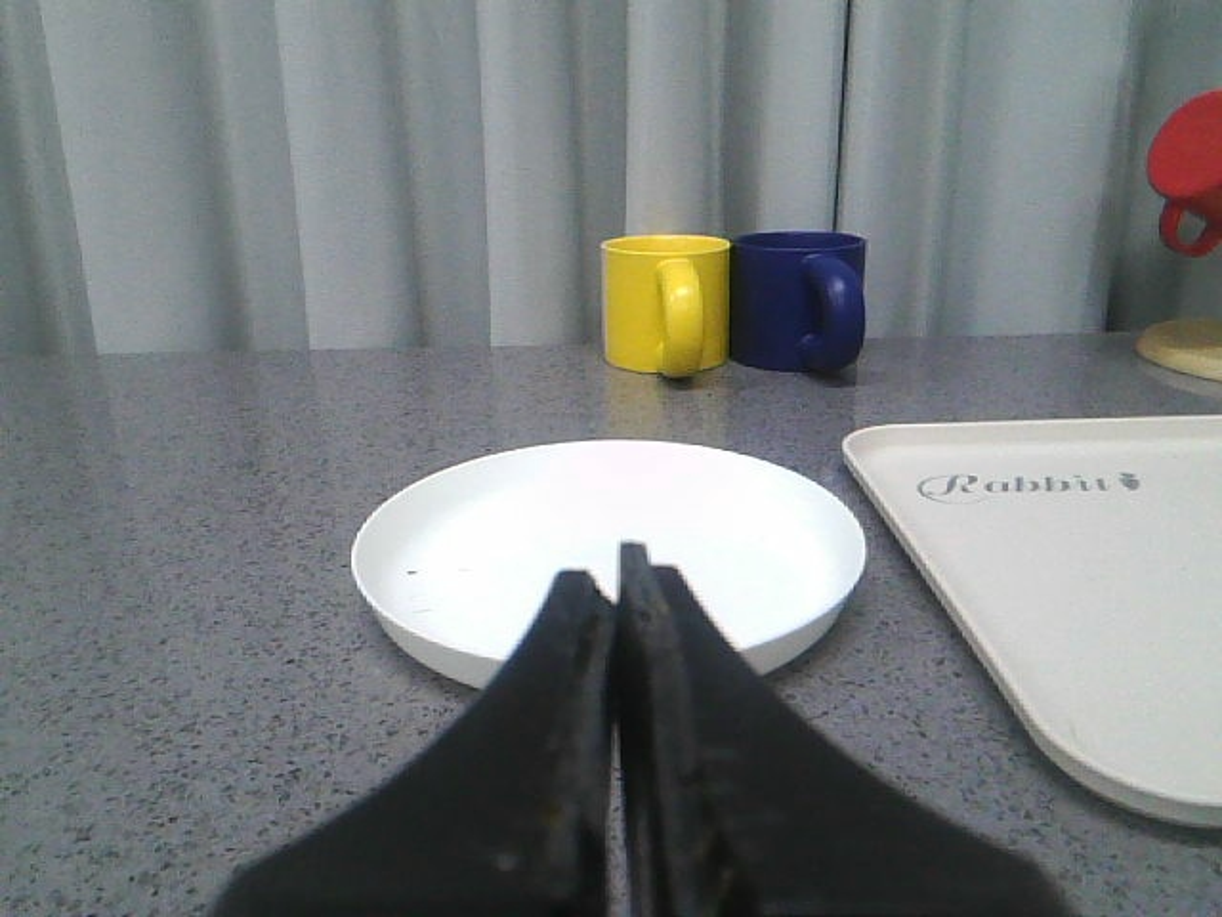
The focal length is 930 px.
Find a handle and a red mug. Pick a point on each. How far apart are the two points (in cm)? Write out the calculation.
Handle: pixel (825, 352), depth ≈ 58.6 cm
Red mug: pixel (1186, 151), depth ≈ 54.5 cm
Offset in the image plane ≈ 22.8 cm
Depth offset = 58.6 - 54.5 = 4.1 cm
Distance = √(offset in the image plane² + depth offset²) = √(22.8² + 4.1²) = 23.2 cm
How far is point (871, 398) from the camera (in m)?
0.561
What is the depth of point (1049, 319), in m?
0.701
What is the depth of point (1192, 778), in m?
0.241
